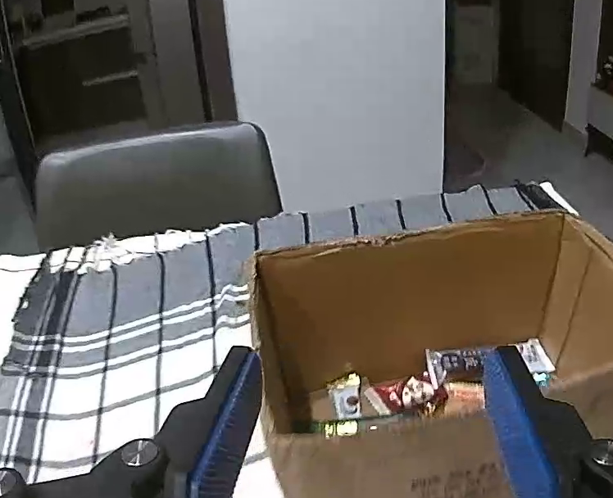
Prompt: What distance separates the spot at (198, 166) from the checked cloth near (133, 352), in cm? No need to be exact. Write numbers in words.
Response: thirty centimetres

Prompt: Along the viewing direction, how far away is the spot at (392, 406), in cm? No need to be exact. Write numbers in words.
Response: thirty-seven centimetres

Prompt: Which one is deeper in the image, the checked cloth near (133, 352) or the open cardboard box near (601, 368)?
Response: the checked cloth

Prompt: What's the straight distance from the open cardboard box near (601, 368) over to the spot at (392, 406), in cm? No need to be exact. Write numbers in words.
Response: nineteen centimetres

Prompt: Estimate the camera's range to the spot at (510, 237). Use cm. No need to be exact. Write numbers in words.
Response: thirty-three centimetres

